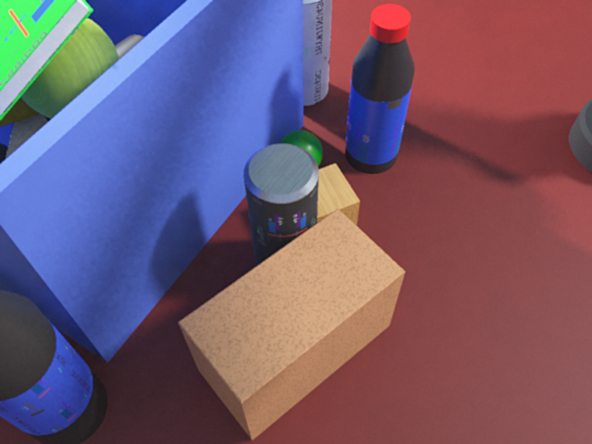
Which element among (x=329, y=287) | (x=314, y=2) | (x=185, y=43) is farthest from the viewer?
(x=314, y=2)

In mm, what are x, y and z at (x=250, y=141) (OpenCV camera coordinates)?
(-40, -71, 526)

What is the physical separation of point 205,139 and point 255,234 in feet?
0.270

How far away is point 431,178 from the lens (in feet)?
1.897

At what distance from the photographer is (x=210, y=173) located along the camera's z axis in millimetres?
487

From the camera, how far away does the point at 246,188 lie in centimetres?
41.7

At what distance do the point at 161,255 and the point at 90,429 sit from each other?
0.139 m

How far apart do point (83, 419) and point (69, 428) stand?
0.036 feet

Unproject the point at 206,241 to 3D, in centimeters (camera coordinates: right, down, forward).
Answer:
(-8.1, 1.8, 54.0)

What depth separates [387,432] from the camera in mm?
447

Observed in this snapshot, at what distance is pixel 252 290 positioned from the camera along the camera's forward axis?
0.409 meters

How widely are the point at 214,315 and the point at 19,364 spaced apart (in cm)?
12.0

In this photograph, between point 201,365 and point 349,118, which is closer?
point 201,365

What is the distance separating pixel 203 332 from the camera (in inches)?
15.44

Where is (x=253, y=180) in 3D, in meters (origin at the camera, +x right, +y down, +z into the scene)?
(-0.029, -0.028, 0.411)

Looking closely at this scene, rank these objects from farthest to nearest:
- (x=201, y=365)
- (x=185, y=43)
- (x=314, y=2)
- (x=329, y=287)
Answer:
(x=314, y=2), (x=201, y=365), (x=329, y=287), (x=185, y=43)

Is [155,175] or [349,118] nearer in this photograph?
[155,175]

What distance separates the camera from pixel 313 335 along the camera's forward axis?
390mm

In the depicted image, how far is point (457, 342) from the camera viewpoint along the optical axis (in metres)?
0.486

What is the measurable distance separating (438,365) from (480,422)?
5.1 centimetres

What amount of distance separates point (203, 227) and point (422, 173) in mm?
220

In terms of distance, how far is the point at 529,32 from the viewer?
0.695m
